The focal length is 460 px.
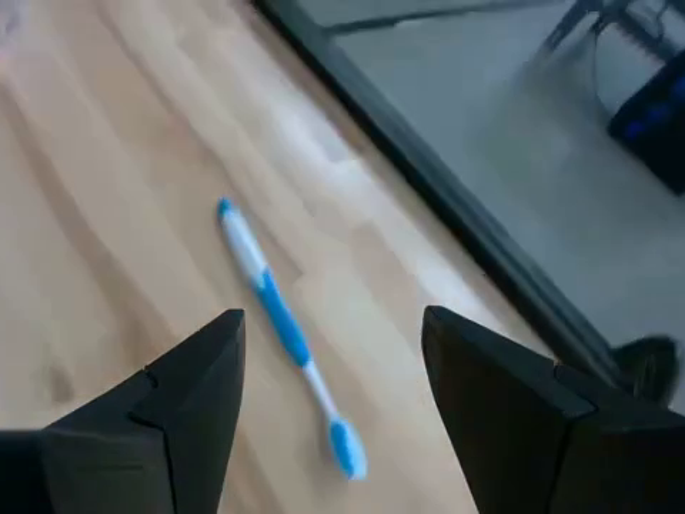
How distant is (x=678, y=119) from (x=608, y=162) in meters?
0.311

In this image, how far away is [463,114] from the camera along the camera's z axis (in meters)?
2.055

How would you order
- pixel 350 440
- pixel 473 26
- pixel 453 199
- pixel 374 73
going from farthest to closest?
pixel 473 26 > pixel 374 73 > pixel 453 199 > pixel 350 440

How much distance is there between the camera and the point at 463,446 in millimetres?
98

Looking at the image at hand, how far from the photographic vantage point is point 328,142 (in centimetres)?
37.0

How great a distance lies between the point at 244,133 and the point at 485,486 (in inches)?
11.95

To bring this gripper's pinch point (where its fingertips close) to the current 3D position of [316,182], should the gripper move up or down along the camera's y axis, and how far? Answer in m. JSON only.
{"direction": "up", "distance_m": 0.073}

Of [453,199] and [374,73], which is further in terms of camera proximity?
[374,73]

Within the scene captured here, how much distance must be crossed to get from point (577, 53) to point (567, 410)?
3223mm

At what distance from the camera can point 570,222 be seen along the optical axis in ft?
6.257

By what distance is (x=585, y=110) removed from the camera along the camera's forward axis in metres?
2.445

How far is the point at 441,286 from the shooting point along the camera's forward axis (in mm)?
334

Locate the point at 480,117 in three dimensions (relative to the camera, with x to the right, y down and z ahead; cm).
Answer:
(59.6, -61.0, 208.6)

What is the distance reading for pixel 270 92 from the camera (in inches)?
14.80

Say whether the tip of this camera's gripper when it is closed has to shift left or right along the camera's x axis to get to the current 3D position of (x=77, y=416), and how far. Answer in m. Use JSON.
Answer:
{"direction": "left", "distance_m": 0.036}

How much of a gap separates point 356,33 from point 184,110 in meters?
1.970

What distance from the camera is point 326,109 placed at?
38.9cm

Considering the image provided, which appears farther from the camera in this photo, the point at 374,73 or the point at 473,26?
the point at 473,26

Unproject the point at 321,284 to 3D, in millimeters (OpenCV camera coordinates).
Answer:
(-14, 18, 299)

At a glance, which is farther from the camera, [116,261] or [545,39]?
[545,39]

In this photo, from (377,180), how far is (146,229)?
0.179m

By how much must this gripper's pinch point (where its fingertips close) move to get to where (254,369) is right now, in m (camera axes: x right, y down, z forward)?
(-0.049, 0.044, 0.144)

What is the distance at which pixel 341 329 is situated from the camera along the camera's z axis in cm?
28.8

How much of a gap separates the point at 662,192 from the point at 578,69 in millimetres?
852

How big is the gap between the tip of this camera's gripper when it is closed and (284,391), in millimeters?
158

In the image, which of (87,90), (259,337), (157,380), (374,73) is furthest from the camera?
(374,73)

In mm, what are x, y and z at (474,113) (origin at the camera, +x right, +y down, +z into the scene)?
(573, -632, 2092)
